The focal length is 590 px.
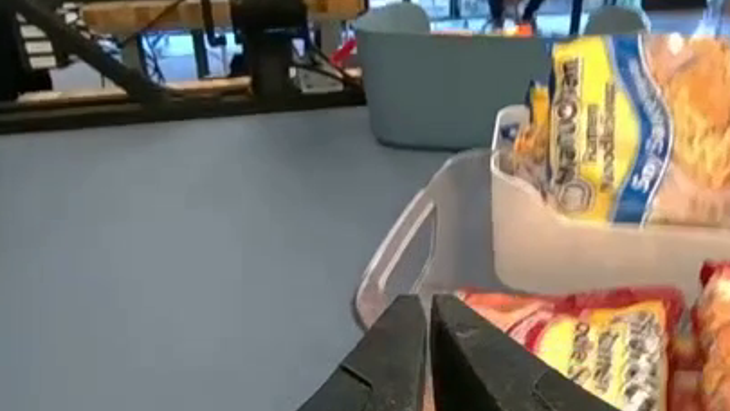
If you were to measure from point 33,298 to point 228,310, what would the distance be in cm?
11.9

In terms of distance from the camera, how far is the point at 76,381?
0.945ft

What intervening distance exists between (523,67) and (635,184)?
0.235 meters

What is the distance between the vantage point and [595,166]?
32.2 centimetres

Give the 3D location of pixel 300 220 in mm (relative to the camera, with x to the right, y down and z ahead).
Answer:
(-45, 11, 414)

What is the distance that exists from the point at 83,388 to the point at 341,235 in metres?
0.178

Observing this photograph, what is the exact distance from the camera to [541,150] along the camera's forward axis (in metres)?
0.346

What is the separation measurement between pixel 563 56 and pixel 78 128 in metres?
0.526

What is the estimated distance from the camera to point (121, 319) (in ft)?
1.074

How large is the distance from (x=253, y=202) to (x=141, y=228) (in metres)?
0.079

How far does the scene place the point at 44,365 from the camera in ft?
0.981

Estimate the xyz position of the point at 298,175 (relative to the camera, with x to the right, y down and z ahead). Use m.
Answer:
(-0.053, -0.024, 0.476)

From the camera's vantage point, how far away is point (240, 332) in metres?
0.314

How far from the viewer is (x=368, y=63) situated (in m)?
0.570

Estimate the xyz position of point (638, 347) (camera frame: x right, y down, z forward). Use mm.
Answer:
(102, 53, 214)

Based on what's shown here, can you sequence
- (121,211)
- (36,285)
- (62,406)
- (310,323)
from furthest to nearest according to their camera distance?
1. (121,211)
2. (36,285)
3. (310,323)
4. (62,406)

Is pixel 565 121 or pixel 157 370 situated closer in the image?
pixel 157 370

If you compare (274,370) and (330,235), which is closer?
(274,370)

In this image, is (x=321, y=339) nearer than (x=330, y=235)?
Yes

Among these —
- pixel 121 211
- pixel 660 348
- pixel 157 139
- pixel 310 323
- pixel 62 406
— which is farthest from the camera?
pixel 157 139

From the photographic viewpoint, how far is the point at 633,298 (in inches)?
9.48

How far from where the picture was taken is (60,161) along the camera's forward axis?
1.713ft

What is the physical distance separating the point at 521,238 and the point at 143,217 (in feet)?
0.865
